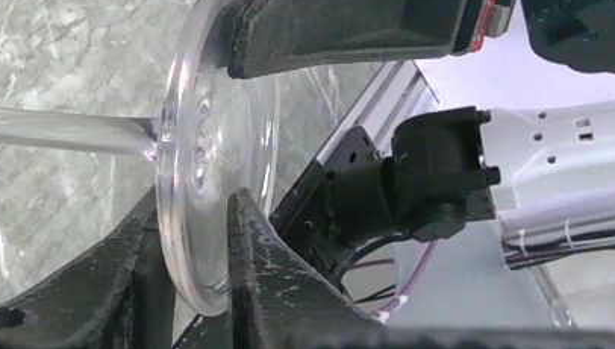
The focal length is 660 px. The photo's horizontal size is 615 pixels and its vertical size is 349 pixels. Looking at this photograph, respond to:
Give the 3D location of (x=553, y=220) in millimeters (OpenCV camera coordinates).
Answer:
(288, 52, 819)

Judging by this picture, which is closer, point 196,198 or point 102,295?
point 102,295

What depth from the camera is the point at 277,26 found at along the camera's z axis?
0.142 meters

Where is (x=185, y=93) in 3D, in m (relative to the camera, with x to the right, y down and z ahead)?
(-0.024, -0.016, 0.127)

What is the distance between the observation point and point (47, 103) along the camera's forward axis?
38.2cm

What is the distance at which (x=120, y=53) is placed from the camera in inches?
17.24

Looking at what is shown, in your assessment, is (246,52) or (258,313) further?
(246,52)

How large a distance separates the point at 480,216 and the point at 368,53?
350 mm

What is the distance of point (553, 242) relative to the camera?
0.818m

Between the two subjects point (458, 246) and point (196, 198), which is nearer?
point (196, 198)

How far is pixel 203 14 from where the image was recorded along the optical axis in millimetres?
130

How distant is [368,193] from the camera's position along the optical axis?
542 mm

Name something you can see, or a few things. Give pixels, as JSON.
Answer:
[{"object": "clear wine glass", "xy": [29, 128]}]

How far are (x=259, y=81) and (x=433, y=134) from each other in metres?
0.346

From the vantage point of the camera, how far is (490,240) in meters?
0.829

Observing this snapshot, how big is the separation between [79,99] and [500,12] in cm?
29.2

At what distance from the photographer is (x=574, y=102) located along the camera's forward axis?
0.754 m

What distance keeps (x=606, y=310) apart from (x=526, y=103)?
32.9cm
